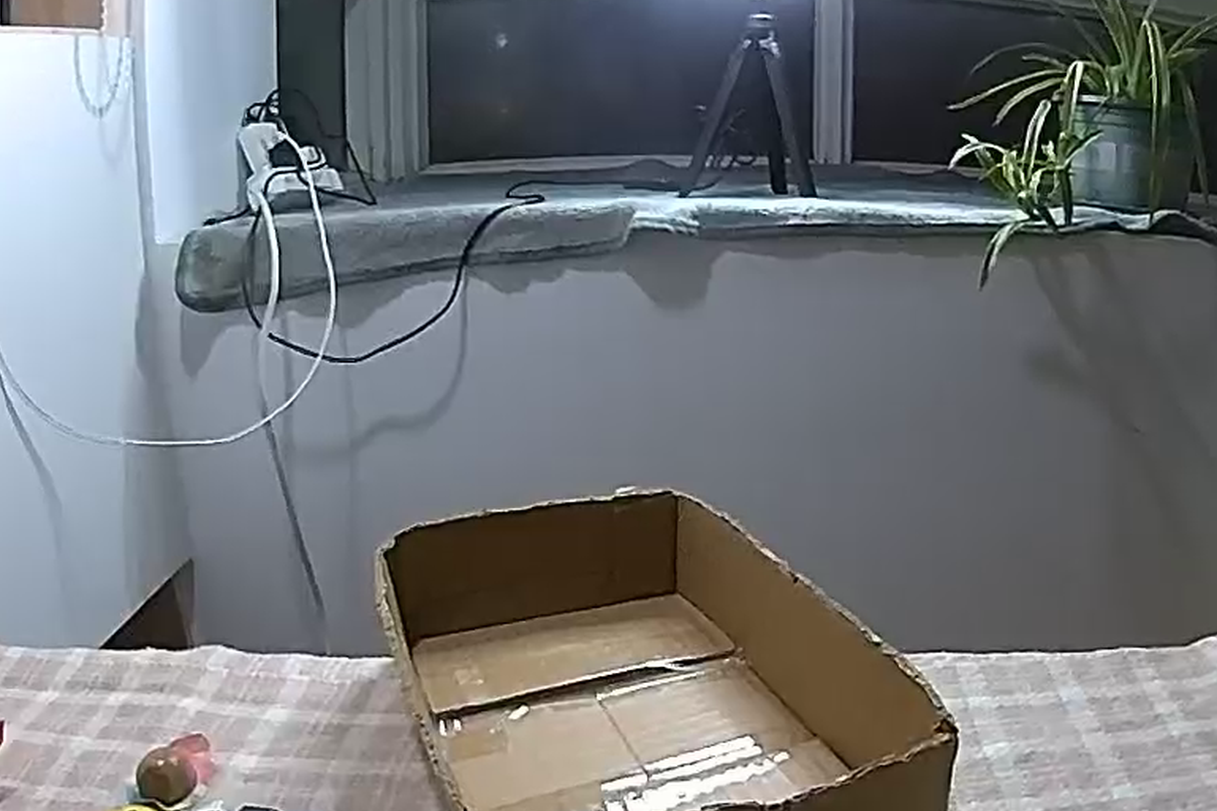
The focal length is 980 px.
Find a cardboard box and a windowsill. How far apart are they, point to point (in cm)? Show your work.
Cardboard box: pixel (663, 743), depth ≈ 41.3 cm
Windowsill: pixel (417, 228), depth ≈ 76.4 cm
Difference across the image ≈ 41.7 cm
Depth difference = 76.4 - 41.3 = 35.1 cm
Straight-line distance = √(difference across the image² + depth difference²) = √(41.7² + 35.1²) = 54.5 cm
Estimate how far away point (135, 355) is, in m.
0.763
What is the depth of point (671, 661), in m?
0.472
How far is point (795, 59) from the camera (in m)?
1.405
